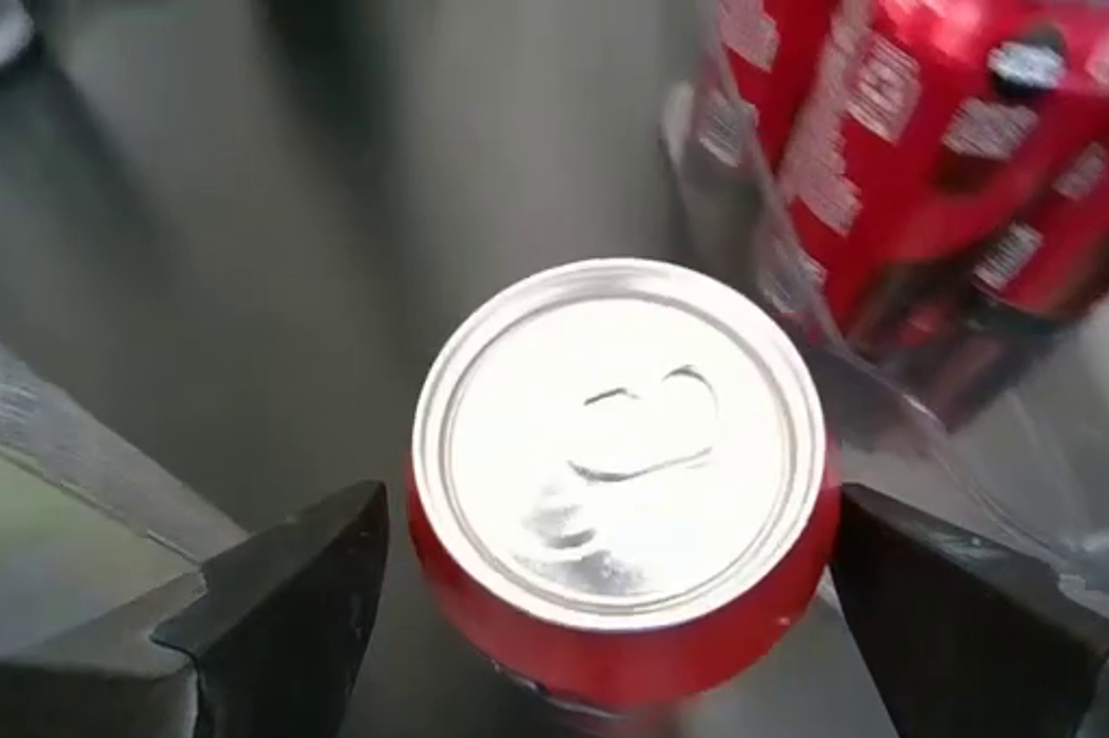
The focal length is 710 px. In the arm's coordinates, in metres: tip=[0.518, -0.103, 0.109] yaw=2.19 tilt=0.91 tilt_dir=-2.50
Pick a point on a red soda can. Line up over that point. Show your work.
Red soda can: pixel (773, 31)
Spot straight below the gripper: (609, 515)
Gap right in the picture ≈ 0.060 m
Gap up in the picture ≈ 0.165 m
Picture right, in the arm's axes = (cos(yaw), sin(yaw)) = (cos(2.19), sin(2.19)) = (-0.580, 0.814)
Picture up, in the arm's axes = (-sin(yaw), cos(yaw)) = (-0.814, -0.580)
Move = gap right × picture right + gap up × picture up = 0.060 × (-0.580, 0.814) + 0.165 × (-0.814, -0.580) = (-0.169, -0.047) m
Goal = tip + move = (0.518, -0.103) + (-0.169, -0.047) = (0.349, -0.150) m
Length of the move = √((-0.169)² + (-0.047)²) = 0.175 m
Lined up before moving (within 0.02 m)? 0.175 ≥ 0.02, so no
